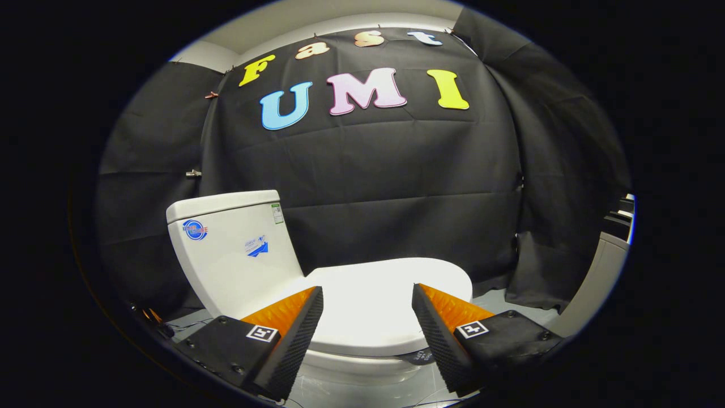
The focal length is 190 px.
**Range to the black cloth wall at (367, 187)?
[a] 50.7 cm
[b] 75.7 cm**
b

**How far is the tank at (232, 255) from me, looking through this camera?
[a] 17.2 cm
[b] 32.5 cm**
b

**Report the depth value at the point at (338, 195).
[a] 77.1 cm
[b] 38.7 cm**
a

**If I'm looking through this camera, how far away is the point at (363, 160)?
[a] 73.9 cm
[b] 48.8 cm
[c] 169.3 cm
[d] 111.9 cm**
a

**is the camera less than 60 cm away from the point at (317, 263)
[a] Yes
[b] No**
b

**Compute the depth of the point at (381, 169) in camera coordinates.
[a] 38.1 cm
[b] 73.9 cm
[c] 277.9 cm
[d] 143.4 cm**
b

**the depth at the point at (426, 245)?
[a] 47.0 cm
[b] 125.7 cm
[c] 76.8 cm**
c

